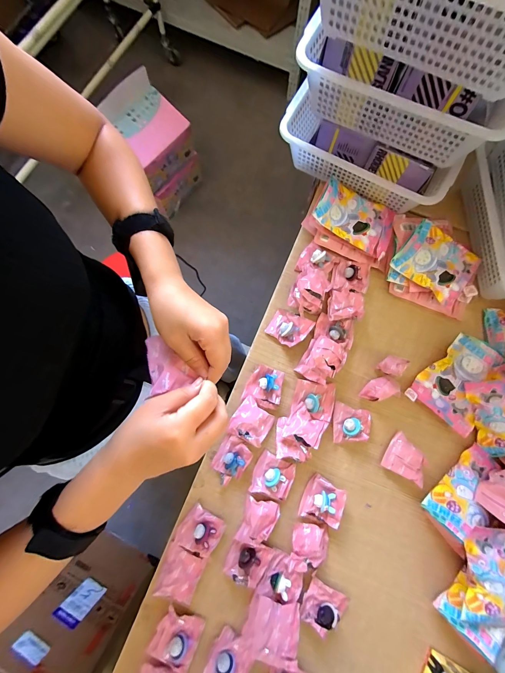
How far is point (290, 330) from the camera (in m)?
0.559
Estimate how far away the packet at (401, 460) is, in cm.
52.3
